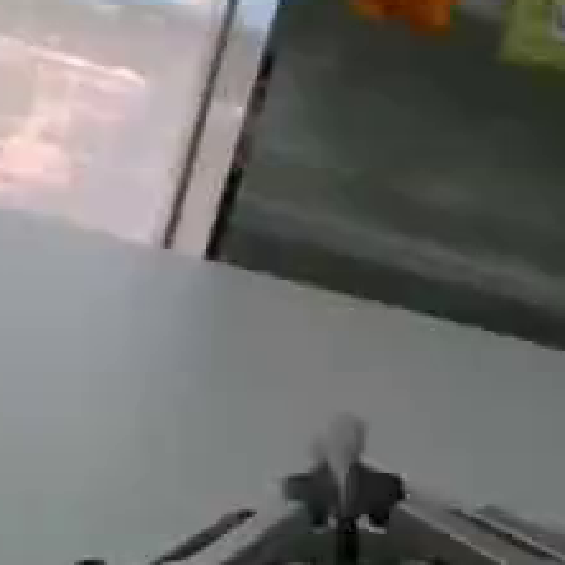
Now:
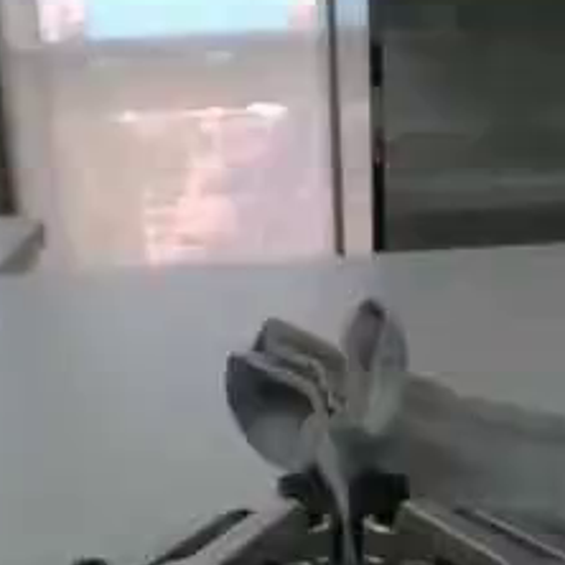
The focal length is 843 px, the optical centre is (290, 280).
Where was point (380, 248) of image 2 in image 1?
[213, 254]
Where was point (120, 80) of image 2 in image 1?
out of view
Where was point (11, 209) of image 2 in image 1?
out of view
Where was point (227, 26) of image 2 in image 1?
out of view
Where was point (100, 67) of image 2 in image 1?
out of view
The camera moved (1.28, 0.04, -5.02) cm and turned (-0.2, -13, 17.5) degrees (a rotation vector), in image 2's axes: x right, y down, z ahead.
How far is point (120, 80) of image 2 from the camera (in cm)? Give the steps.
In image 1: out of view, so can't triangulate
Depth: about 170.8 cm
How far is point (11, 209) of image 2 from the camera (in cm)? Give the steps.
In image 1: out of view, so can't triangulate
Depth: about 177.8 cm
